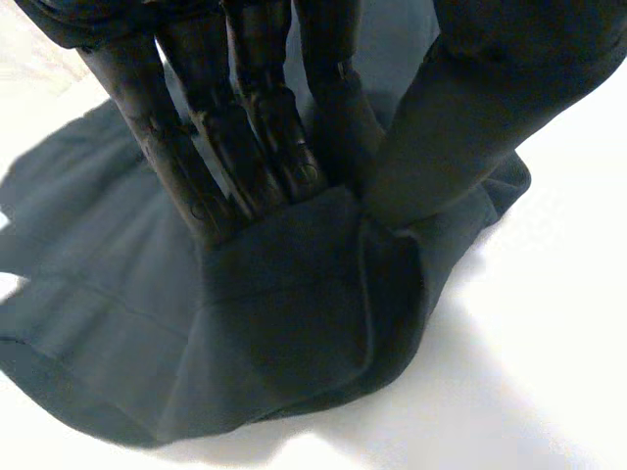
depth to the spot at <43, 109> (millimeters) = 689
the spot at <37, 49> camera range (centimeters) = 65.9
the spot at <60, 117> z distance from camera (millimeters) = 643
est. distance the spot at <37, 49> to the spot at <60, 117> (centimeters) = 13.4
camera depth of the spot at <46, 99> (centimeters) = 68.9
